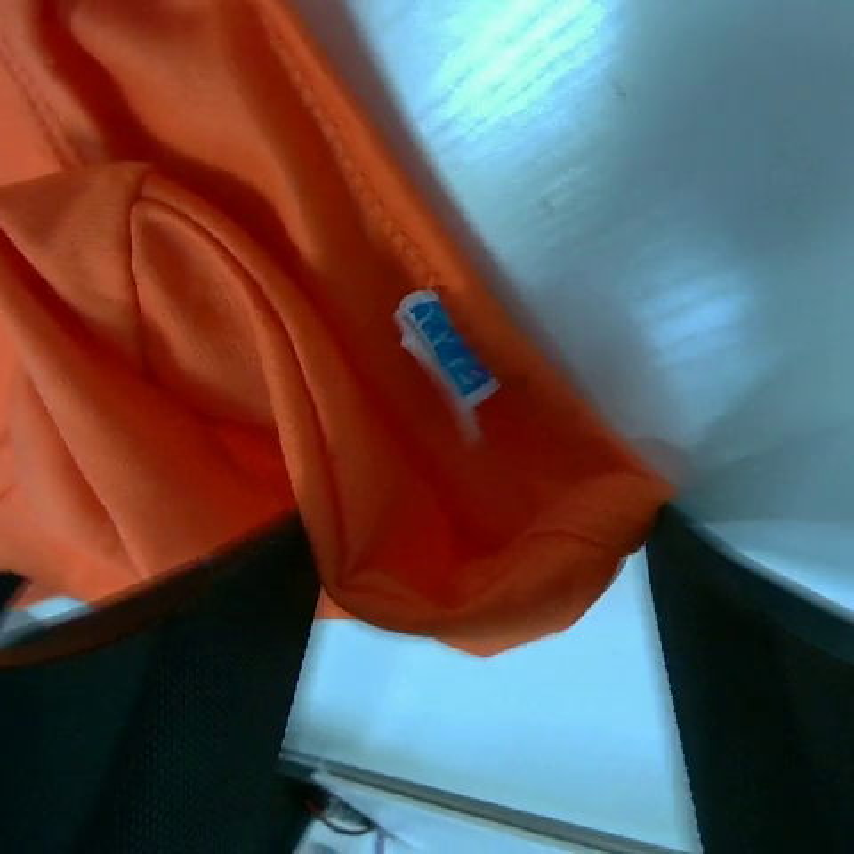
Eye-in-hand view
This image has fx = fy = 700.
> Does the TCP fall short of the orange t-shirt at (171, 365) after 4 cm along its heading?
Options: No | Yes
No
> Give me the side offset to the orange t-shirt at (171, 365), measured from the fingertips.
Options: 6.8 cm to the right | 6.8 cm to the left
6.8 cm to the left
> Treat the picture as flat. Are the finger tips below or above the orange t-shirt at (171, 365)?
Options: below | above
below
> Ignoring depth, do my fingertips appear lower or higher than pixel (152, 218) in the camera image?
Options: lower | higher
lower
